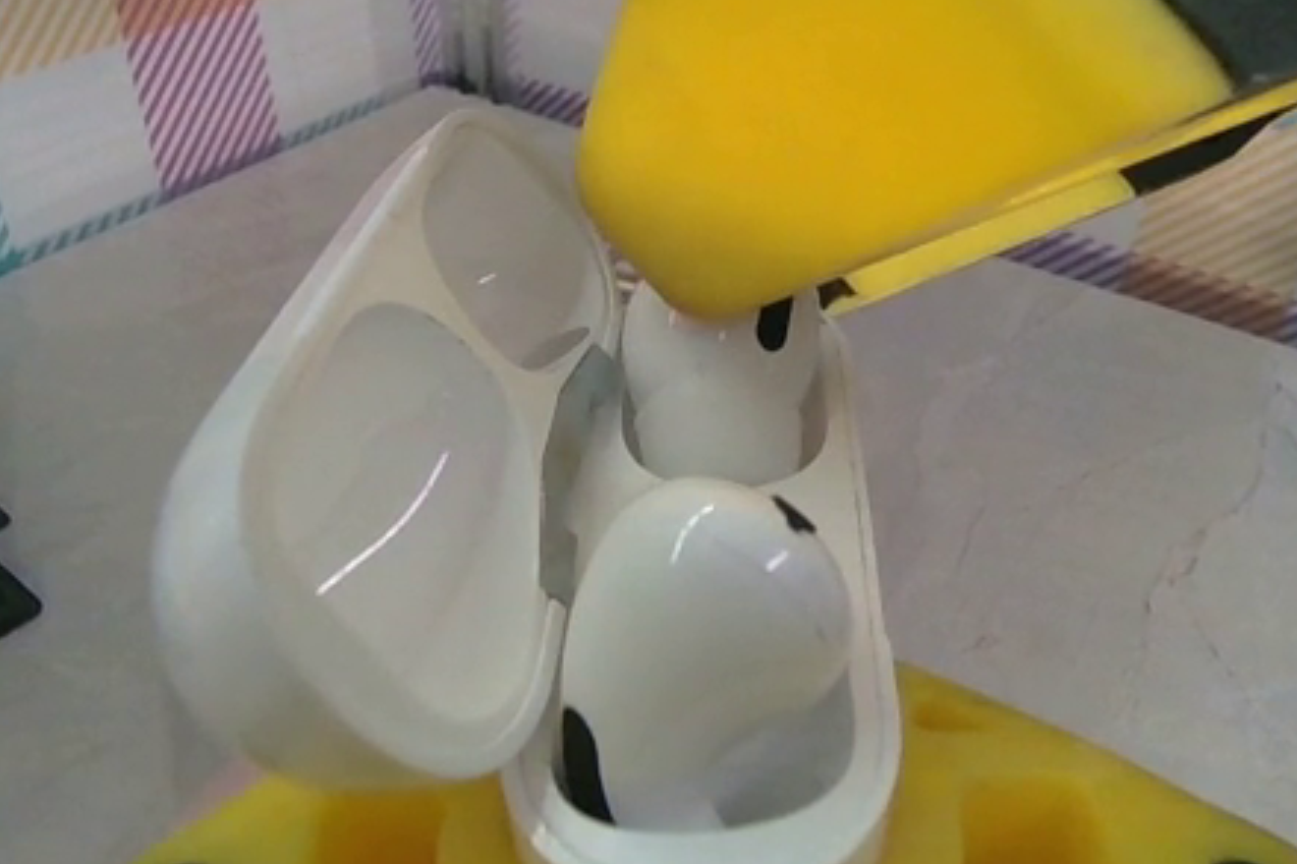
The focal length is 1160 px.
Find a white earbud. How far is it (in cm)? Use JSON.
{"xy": [711, 611], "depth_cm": 5.6}
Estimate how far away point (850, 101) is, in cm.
6.5
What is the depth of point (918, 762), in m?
0.07
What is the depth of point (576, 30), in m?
0.80
